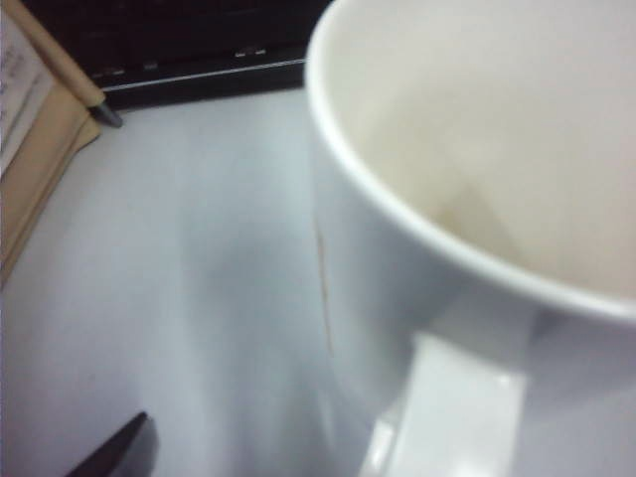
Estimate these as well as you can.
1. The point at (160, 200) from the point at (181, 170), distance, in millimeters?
roughly 20 millimeters
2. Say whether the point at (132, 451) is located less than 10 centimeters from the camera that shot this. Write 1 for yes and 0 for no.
1
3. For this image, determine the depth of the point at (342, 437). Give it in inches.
Looks like 5.9 inches.
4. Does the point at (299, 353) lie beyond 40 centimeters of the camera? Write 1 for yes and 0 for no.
0
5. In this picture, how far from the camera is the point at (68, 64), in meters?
Looks like 0.206 meters.
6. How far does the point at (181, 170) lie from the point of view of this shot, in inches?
It's roughly 8.6 inches from the lens.
